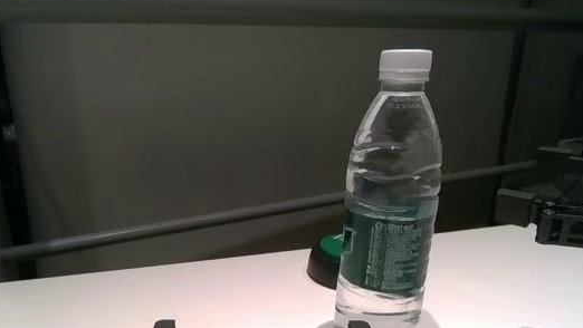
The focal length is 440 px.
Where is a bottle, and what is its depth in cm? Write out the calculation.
Position in the image: (394, 158)
Opposite edges: (345, 198), (436, 211)
Apparent size = √((436 − 345)² + (211 − 198)²) = 92 px
Real size ≈ 5.8 cm
Distance = focal length × real size / apparent size = 440 × 5.8 / 92 = 27.7 cm
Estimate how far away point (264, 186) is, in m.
1.000
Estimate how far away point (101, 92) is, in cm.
79.7
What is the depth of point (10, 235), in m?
0.820
